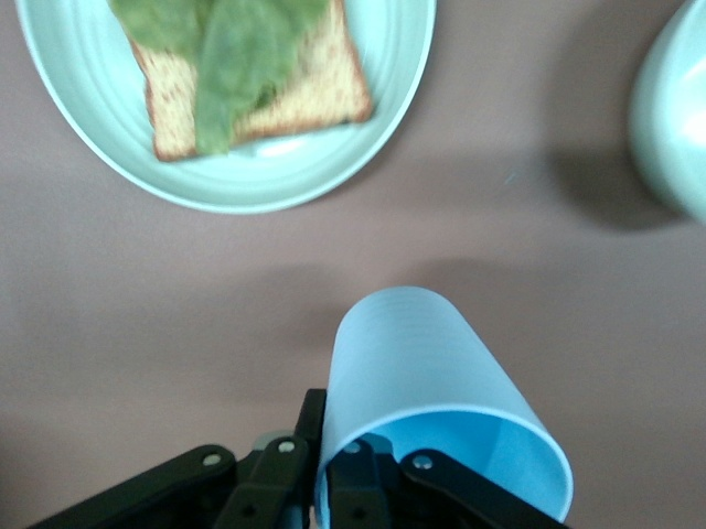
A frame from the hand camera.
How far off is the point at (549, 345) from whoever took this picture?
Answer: approx. 26.9 centimeters
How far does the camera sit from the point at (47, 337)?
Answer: approx. 27.0 centimeters
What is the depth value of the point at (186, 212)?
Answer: approx. 25.1 centimeters
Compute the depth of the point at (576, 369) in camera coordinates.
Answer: approx. 27.3 centimeters
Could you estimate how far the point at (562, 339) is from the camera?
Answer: approx. 26.9 centimeters
